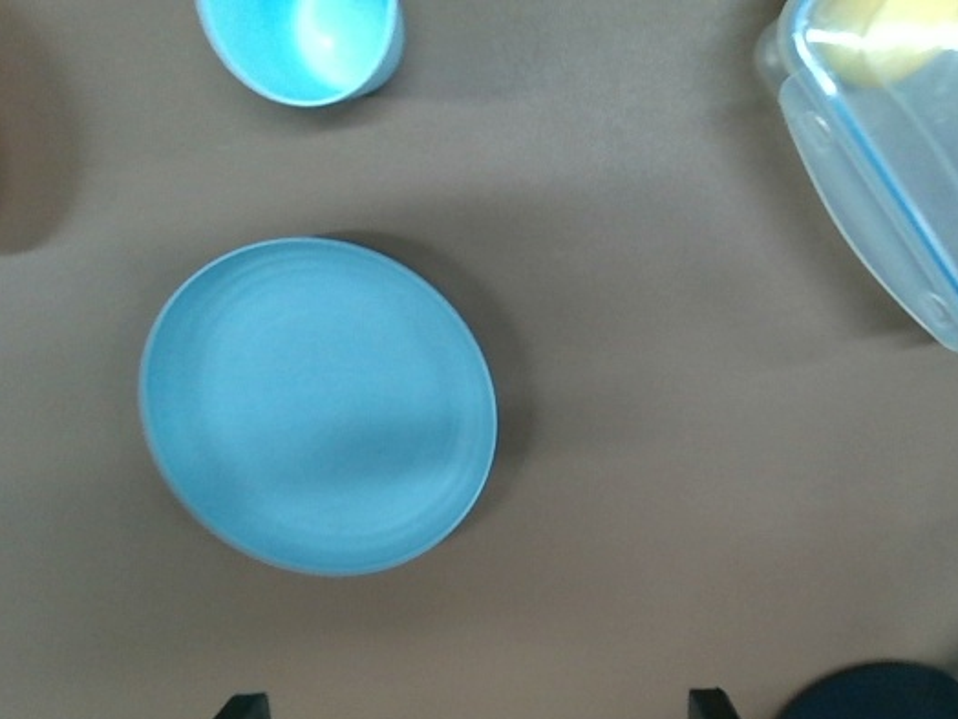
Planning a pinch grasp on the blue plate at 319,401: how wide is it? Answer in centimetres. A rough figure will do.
20 centimetres, roughly.

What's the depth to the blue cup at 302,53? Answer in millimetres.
Its depth is about 339 millimetres.

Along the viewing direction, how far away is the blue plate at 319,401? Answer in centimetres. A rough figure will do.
Close to 41 centimetres.

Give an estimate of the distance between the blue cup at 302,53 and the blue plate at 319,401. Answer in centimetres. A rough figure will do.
The distance is about 18 centimetres.

